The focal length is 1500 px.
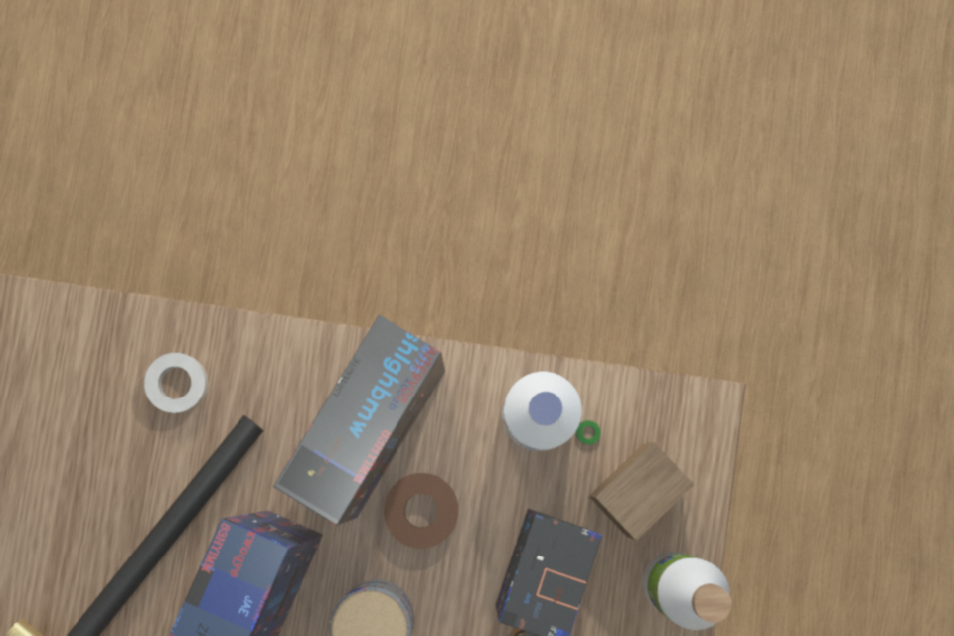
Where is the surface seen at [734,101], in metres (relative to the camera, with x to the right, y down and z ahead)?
(0.380, -0.319, 2.210)

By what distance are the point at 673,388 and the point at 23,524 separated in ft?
2.092

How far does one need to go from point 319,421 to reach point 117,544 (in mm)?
329

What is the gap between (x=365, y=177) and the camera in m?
2.194

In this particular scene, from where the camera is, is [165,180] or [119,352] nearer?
[119,352]

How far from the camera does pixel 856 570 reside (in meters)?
2.139

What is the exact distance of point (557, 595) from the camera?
126.3 centimetres

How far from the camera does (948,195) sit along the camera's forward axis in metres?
2.197

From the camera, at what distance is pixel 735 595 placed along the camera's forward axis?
213.4 centimetres

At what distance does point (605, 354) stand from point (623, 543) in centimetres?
75.3

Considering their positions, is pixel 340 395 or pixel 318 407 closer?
pixel 340 395

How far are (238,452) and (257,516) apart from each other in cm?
11.5

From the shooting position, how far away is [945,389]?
2.167m

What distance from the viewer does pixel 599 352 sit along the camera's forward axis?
7.118 ft

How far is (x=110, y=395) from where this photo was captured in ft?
4.749

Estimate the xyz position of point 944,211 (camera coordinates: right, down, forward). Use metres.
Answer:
(0.685, -0.156, 2.194)
